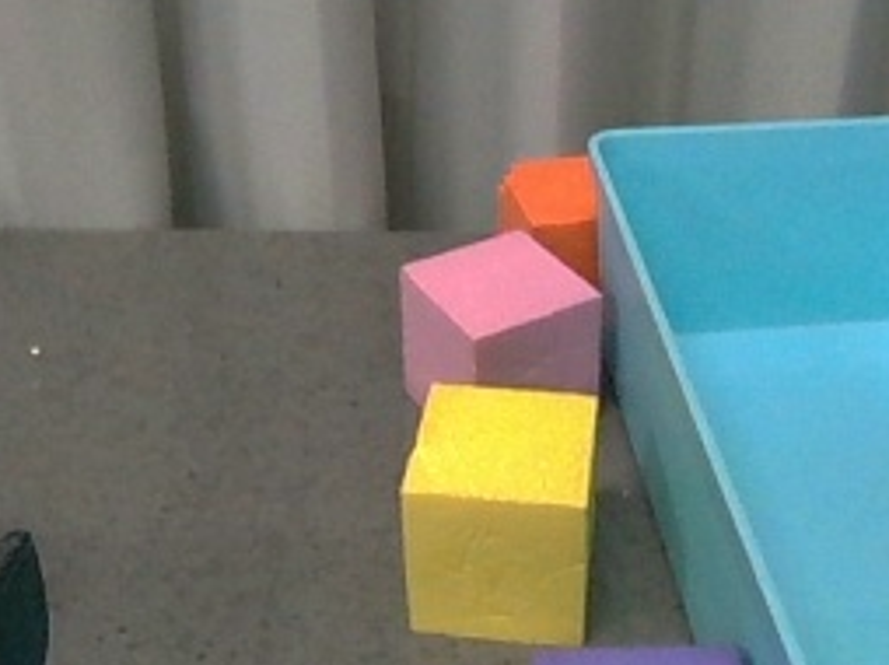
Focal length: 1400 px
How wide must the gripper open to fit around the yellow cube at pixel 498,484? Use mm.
About 58 millimeters.
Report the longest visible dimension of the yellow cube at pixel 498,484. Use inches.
About 3.2 inches.
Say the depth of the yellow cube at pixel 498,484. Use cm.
About 43.9 centimeters.
